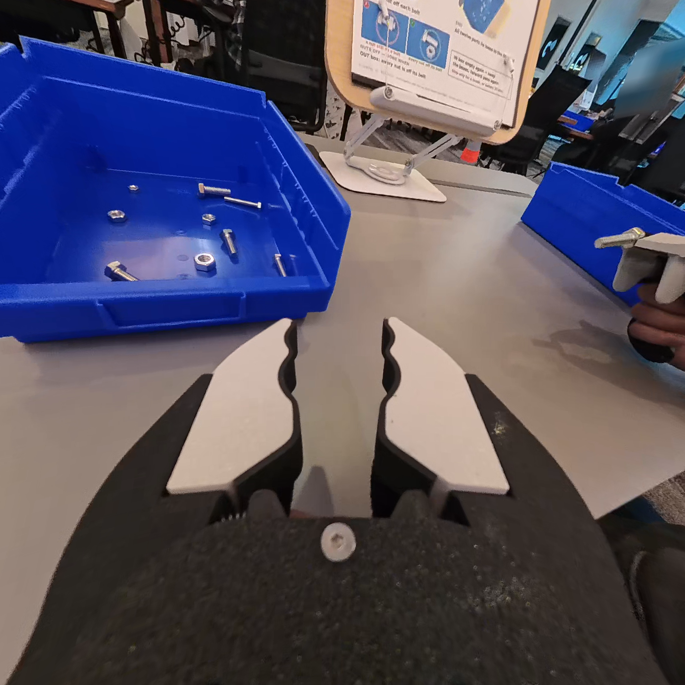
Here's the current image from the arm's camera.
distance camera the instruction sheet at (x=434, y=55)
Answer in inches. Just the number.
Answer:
15.0
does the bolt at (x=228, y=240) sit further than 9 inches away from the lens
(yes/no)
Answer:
Yes.
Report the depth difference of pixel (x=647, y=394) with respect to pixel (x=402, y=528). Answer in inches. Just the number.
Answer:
9.9
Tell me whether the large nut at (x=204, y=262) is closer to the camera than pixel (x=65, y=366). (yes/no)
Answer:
No.
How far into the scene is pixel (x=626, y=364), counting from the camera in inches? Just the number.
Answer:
13.0
